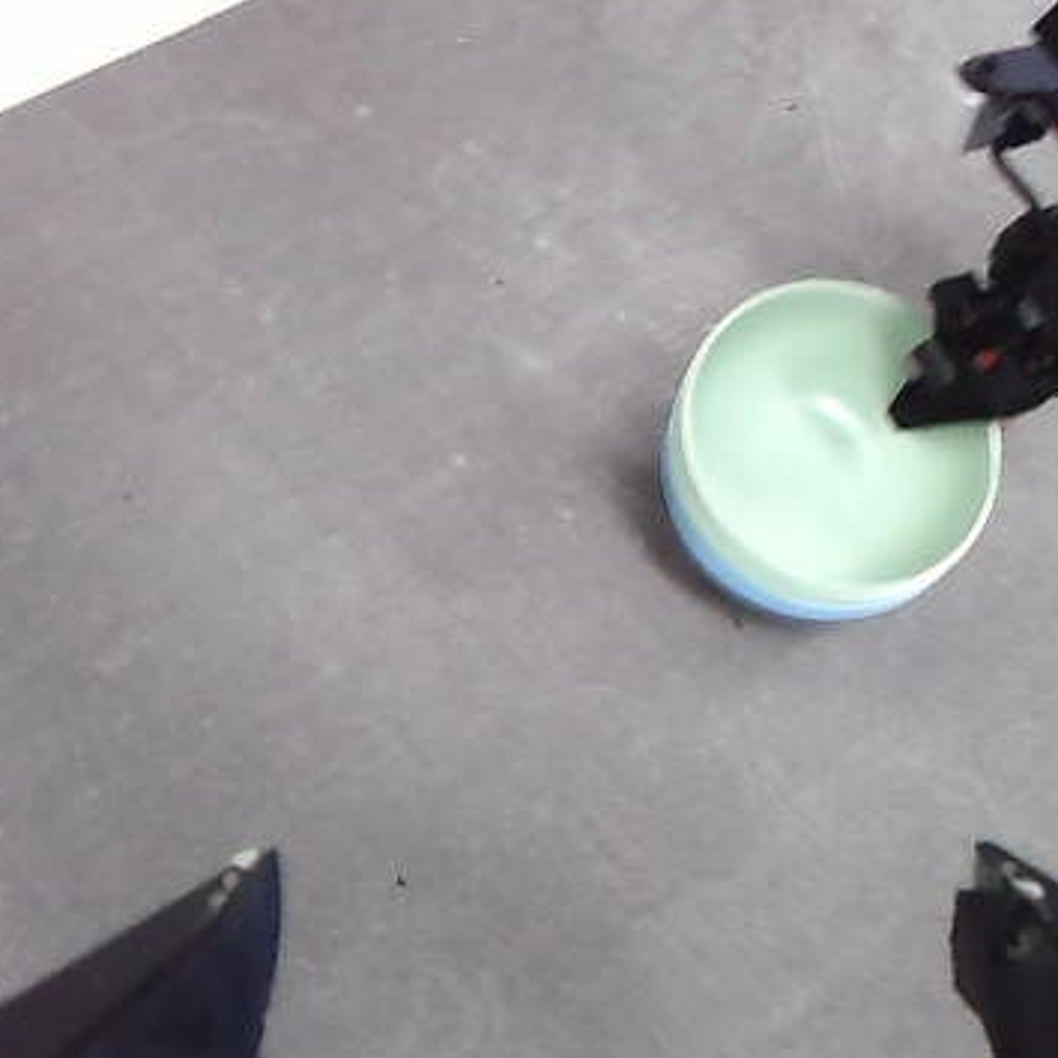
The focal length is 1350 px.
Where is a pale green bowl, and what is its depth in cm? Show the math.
Pixel: (823, 512)
Endpoints: (726, 319), (917, 594)
Apparent size = √((917 - 726)² + (594 - 319)²) = 335 px
Actual size ≈ 15.3 cm
Distance from the camera = focal length × actual size / apparent size = 1350 × 15.3 / 335 = 61.7 cm
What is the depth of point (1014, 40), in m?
0.89
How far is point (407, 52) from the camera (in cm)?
85.2
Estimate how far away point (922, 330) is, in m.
0.62
